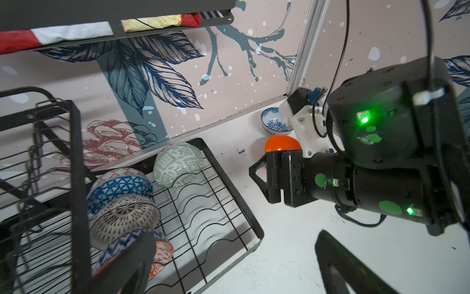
If the white lattice bowl at pixel (131, 212) were pushed to the left in the image, would it end up nearer the photo's centre? no
Should a rope on the white lattice bowl at pixel (131, 212) be pulled leftwards to centre it in the frame? no
